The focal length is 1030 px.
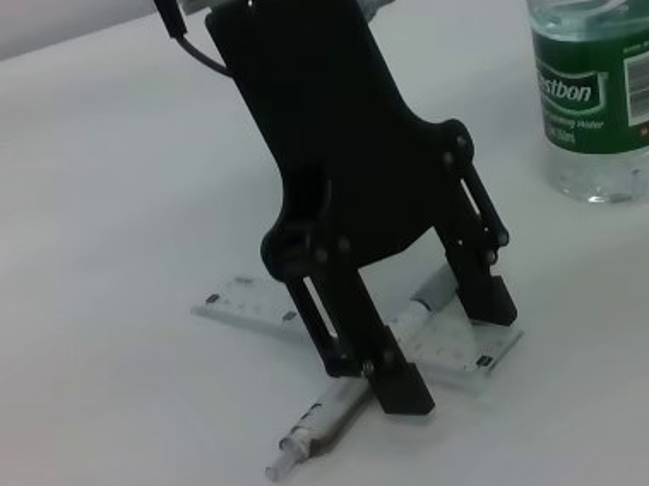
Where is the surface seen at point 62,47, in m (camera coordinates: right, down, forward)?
(-0.200, -0.151, 0.810)

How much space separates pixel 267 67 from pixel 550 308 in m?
0.160

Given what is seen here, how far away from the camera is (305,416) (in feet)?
1.235

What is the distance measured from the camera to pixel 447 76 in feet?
2.007

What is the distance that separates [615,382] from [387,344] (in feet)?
0.285

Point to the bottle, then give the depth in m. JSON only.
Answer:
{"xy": [603, 53], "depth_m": 0.413}

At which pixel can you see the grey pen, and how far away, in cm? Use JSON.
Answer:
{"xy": [333, 421], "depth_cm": 37.1}

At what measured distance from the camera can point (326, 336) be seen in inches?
13.87

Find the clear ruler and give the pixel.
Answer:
[247, 303]

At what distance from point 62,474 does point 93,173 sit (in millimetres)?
251

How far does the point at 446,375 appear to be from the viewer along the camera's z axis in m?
0.387

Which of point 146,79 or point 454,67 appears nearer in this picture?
point 454,67

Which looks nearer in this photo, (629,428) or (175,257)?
(629,428)

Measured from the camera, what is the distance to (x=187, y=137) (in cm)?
62.2

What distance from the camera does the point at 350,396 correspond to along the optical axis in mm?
381

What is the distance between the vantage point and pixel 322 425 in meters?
0.369

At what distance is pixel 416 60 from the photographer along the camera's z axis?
64.2 centimetres

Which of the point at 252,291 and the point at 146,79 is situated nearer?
the point at 252,291

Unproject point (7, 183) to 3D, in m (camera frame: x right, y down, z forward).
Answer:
(-0.184, -0.035, 0.621)

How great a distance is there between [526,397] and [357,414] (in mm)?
62
